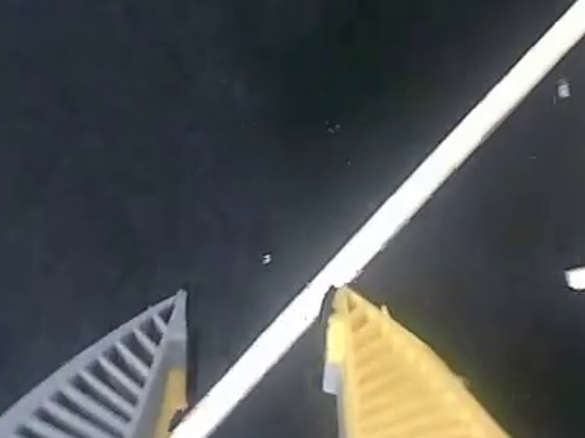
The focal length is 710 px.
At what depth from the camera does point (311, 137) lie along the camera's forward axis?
0.17 meters

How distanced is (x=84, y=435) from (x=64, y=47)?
11.0cm

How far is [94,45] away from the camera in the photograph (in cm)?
17.1

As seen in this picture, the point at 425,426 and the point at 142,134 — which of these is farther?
the point at 142,134

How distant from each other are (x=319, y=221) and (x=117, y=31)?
0.220 feet

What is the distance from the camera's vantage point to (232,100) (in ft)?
0.55

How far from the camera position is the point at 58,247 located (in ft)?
0.60

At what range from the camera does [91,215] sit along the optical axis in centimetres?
17.9

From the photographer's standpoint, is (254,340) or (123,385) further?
(254,340)

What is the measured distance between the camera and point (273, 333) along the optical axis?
0.18 metres

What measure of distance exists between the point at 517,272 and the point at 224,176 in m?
0.07

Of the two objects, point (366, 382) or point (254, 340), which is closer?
point (366, 382)

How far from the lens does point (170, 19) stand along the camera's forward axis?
0.17 metres

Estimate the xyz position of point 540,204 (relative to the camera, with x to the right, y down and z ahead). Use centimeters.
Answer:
(5.6, -0.3, 16.2)

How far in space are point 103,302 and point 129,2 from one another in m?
0.08

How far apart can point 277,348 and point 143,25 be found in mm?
86

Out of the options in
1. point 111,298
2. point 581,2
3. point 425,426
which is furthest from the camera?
point 111,298

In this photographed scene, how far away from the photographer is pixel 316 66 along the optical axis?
0.16 metres

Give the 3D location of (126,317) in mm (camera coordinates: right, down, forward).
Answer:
(-43, 26, 182)

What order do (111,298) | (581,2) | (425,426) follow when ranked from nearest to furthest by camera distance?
1. (425,426)
2. (581,2)
3. (111,298)

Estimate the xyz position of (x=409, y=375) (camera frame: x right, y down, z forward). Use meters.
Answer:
(0.018, 0.024, 0.111)

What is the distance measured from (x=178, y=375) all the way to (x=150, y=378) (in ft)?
0.04

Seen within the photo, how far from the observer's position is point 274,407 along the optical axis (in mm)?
181
